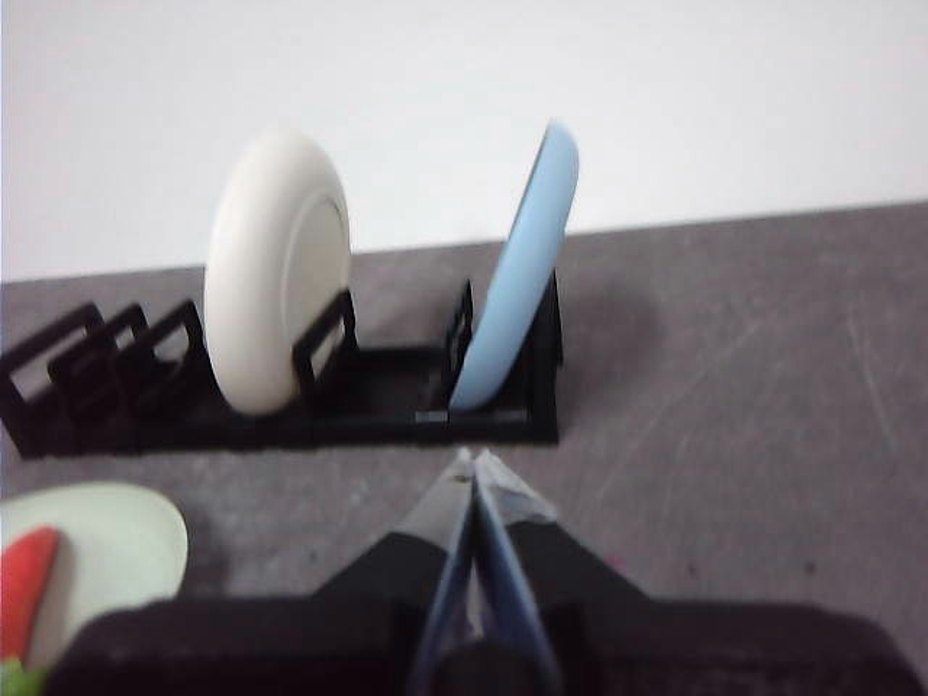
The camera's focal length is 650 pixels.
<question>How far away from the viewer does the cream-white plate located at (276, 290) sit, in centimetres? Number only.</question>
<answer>38.8</answer>
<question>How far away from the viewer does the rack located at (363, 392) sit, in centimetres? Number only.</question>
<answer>50.6</answer>
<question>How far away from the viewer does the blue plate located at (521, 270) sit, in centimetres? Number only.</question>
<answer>33.9</answer>
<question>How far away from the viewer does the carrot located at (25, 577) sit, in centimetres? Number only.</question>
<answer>34.5</answer>
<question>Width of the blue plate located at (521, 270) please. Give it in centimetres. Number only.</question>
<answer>3.0</answer>
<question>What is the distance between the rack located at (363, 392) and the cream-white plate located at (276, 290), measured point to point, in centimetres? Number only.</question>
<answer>14.0</answer>
